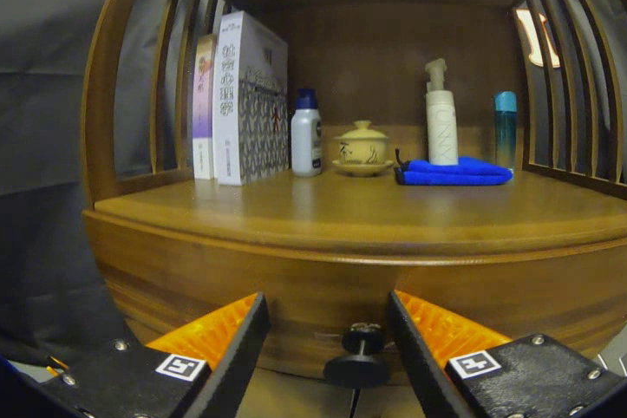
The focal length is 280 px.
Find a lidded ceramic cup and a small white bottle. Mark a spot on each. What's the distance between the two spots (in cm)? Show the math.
Lidded ceramic cup: at (362, 149), depth ≈ 36.6 cm
Small white bottle: at (305, 135), depth ≈ 37.2 cm
Gap in the image plane ≈ 7.8 cm
Depth gap = 37.2 − 36.6 = 0.6 cm
Distance = √(gap in the image plane² + depth gap²) = √(7.8² + 0.6²) = 7.8 cm
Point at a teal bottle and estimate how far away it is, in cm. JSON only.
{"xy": [506, 127], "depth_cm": 34.9}
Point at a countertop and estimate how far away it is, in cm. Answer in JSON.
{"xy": [369, 212], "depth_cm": 21.2}
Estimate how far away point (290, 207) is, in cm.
22.7
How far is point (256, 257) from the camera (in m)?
0.15
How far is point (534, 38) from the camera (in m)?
0.32
